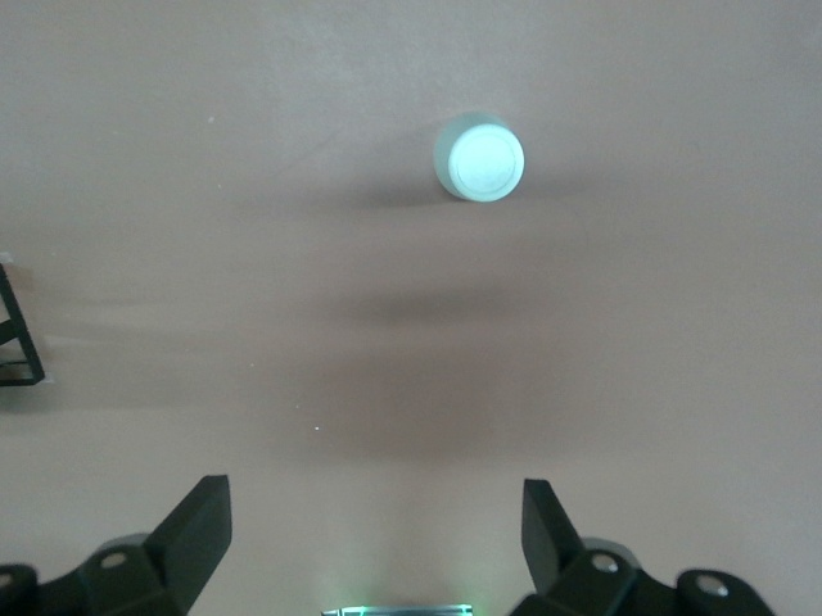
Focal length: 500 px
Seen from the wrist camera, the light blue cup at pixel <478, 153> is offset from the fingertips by 6.0 centimetres to the right.
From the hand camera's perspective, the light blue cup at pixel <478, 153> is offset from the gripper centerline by 15.1 centimetres up.
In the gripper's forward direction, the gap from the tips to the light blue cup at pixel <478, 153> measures 21.9 centimetres.
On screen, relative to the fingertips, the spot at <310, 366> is higher.
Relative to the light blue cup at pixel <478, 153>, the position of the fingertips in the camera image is lower.
